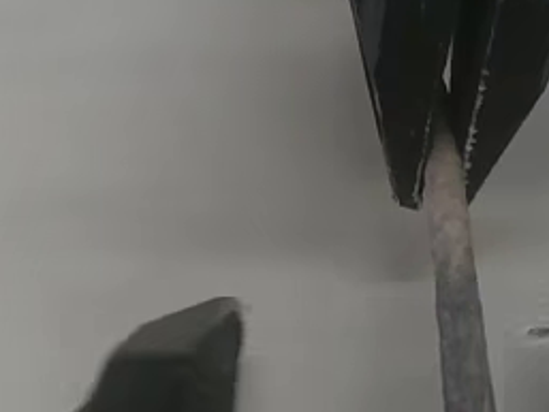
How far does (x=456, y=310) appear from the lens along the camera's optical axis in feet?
0.285

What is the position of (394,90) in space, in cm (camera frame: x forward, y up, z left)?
(9.3, 1.3, -1.3)

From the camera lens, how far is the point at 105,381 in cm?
7.3

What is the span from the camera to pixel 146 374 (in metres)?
0.073

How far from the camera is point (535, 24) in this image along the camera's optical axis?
90 mm

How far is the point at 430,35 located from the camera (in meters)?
0.089

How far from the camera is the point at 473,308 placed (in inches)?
3.42

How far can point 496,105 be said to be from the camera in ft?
0.314

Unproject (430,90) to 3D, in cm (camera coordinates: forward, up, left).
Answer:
(9.3, 1.3, -1.7)

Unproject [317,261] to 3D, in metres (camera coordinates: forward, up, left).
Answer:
(0.125, -0.008, -0.006)

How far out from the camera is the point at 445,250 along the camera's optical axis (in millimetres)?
93

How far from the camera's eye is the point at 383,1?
87mm
